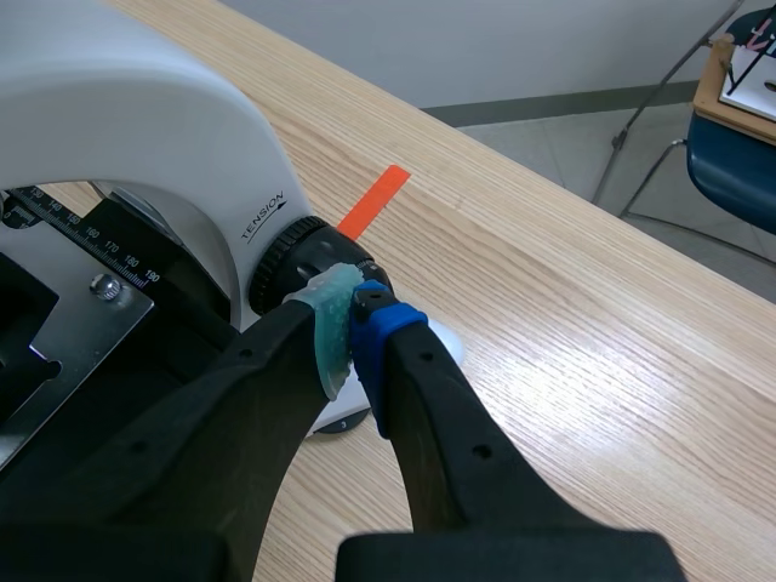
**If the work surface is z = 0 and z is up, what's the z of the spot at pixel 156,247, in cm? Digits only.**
18

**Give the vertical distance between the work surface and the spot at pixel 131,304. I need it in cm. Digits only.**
19

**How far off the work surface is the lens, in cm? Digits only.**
34

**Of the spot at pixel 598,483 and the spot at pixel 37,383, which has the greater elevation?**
spot at pixel 37,383

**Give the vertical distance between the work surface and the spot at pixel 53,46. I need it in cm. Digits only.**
26

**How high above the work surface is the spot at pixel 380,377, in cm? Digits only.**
23

